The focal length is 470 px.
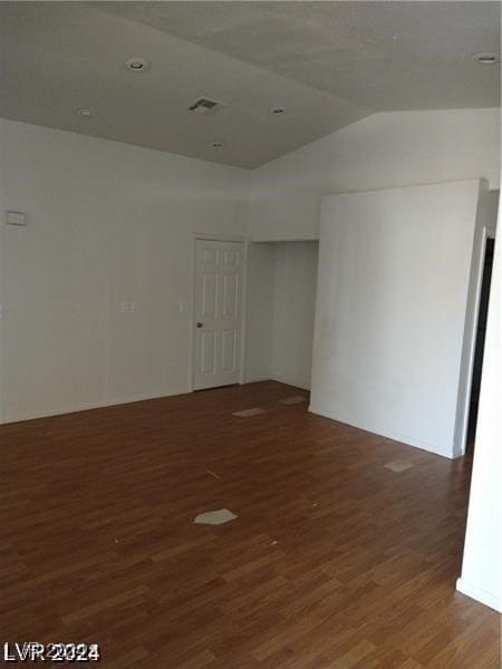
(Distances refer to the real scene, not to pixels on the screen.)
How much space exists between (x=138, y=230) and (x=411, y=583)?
4.37 metres

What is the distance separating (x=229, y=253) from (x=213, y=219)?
52 cm

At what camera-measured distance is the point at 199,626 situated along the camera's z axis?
6.87 ft

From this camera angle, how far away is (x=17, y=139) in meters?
4.41

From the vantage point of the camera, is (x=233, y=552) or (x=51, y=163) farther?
(x=51, y=163)

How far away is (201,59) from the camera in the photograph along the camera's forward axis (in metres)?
3.47

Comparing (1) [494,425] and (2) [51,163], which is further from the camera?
(2) [51,163]

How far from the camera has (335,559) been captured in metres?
2.62

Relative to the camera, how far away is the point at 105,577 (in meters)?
2.40

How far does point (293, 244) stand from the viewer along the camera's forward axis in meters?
6.61

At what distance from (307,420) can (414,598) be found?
280cm

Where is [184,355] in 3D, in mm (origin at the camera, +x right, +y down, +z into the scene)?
(-849, 264, 6004)

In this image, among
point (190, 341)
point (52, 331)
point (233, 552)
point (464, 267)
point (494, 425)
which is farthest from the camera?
point (190, 341)

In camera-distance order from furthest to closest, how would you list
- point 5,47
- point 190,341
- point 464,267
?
point 190,341
point 464,267
point 5,47

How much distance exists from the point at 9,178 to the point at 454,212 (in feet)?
13.4

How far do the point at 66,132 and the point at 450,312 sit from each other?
4081mm

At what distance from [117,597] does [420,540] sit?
5.82 feet

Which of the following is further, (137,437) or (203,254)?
(203,254)

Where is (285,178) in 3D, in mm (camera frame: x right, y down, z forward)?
(425, -1945, 5867)

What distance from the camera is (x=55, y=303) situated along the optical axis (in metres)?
4.83

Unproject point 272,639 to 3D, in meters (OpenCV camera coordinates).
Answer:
(0.09, 1.32, 2.03)

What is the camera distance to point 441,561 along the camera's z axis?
2645mm

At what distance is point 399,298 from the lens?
14.7ft
